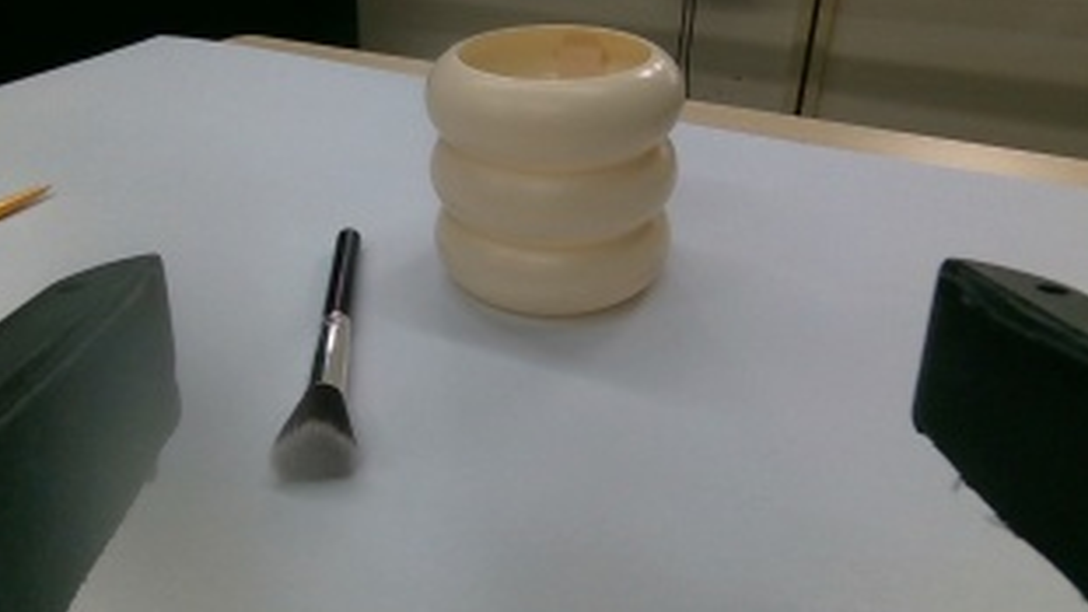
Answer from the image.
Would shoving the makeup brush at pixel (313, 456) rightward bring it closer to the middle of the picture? yes
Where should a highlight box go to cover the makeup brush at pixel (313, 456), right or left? left
